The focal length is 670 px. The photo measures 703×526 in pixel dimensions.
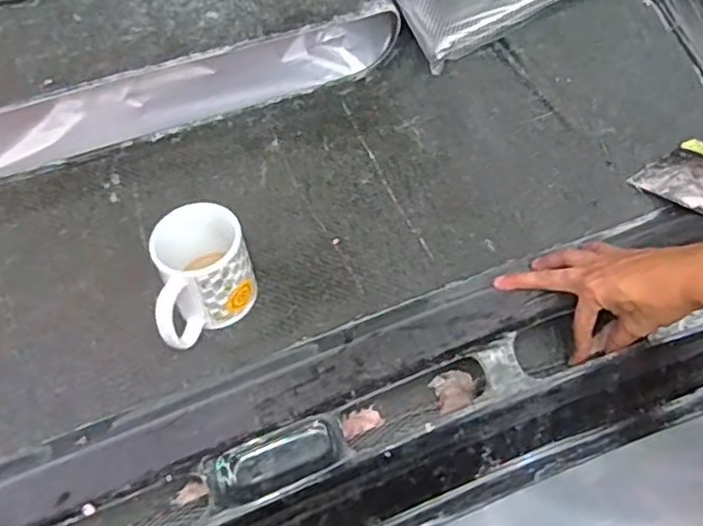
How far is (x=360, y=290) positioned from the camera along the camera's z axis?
0.679m

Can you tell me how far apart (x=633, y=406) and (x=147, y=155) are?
587 millimetres

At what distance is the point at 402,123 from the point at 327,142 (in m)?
0.094

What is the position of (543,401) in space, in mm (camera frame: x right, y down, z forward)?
(169, 117, 582)

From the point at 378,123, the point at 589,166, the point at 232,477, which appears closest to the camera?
the point at 232,477

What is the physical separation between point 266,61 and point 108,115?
0.201 meters

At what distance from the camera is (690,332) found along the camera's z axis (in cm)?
58.5

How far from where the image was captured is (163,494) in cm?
60.2

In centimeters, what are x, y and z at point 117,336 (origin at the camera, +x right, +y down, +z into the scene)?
(-22.1, 6.7, 67.0)

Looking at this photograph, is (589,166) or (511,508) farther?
(589,166)

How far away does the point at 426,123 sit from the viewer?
784mm

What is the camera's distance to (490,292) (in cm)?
64.2

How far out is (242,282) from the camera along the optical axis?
630 millimetres

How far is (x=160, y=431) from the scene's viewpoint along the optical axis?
0.584 m

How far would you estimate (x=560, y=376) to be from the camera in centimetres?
58.1

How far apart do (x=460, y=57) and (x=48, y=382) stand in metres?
0.552

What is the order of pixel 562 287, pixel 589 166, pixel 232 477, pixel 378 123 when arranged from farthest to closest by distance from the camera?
pixel 378 123 → pixel 589 166 → pixel 562 287 → pixel 232 477

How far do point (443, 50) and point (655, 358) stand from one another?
16.28 inches

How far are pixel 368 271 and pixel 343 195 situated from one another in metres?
0.107

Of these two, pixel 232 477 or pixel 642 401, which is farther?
pixel 642 401

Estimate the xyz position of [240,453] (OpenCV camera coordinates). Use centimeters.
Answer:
(-8.4, 14.6, 54.6)

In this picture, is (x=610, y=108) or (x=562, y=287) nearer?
(x=562, y=287)

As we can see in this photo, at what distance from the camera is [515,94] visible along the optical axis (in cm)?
75.7
